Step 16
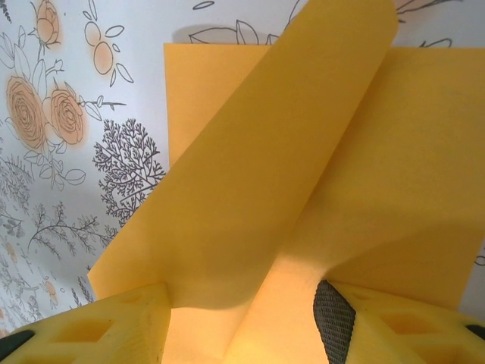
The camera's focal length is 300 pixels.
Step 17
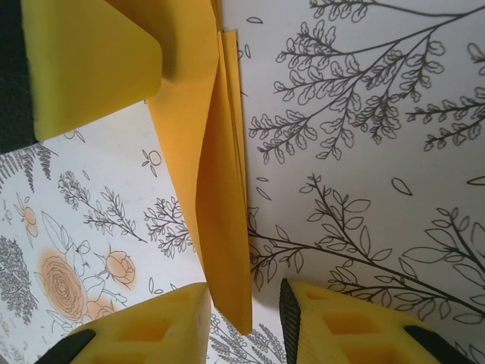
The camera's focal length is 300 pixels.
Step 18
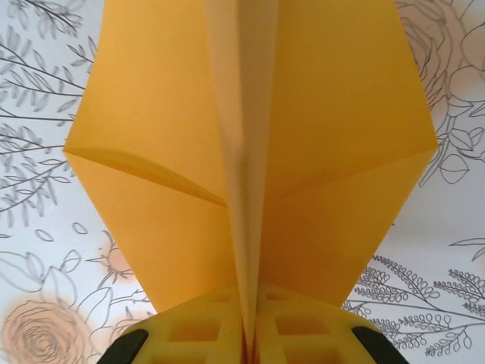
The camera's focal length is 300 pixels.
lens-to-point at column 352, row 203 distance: 9 centimeters.
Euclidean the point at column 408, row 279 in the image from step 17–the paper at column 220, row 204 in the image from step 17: 6 centimeters.
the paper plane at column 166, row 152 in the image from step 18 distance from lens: 8 centimeters.
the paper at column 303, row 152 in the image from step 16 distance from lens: 7 centimeters.
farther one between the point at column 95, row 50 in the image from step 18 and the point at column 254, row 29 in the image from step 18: The point at column 95, row 50 in the image from step 18.
